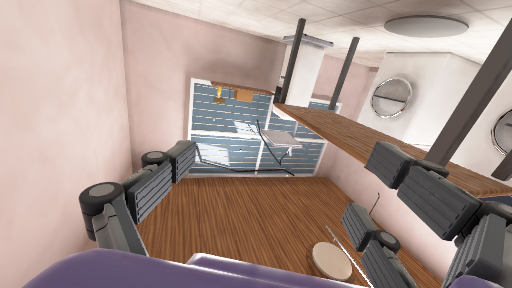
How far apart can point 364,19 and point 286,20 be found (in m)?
0.68

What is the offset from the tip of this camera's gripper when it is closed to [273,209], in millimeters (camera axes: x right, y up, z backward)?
(286, -1110, -3010)

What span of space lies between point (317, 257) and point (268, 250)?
618 millimetres

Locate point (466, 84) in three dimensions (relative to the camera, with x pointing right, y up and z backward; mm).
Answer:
(2023, 572, -1759)

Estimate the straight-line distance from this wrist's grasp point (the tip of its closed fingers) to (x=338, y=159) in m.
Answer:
4.61

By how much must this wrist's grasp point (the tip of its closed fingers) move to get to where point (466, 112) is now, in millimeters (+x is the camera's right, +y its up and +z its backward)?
(642, 118, -426)

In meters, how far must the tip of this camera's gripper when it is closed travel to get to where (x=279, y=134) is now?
2.77

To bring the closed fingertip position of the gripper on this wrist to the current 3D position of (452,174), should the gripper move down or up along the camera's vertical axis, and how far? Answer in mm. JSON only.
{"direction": "down", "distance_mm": 128}

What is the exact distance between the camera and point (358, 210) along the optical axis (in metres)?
0.14

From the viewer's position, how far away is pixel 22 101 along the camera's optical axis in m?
1.01

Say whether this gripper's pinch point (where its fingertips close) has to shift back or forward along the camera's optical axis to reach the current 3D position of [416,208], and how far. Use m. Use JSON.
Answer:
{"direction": "back", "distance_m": 0.056}

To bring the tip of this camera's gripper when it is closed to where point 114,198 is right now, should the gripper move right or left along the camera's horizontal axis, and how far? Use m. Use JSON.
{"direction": "left", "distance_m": 0.074}

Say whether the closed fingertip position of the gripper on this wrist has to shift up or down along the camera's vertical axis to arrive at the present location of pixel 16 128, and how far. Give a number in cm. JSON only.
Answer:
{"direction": "up", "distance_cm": 10.2}

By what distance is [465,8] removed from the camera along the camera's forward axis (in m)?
0.85

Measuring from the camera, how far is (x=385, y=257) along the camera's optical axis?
0.10 meters

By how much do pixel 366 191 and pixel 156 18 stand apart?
14.678 feet

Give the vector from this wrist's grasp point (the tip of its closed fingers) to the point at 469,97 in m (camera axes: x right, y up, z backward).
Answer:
(0.646, 0.163, -0.422)

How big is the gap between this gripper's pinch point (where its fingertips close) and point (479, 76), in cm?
80.2

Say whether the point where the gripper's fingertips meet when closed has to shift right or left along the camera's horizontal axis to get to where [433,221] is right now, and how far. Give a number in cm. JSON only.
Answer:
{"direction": "right", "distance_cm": 6.2}

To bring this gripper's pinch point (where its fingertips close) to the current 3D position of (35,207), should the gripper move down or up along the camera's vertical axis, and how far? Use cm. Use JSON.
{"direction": "down", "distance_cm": 37.5}
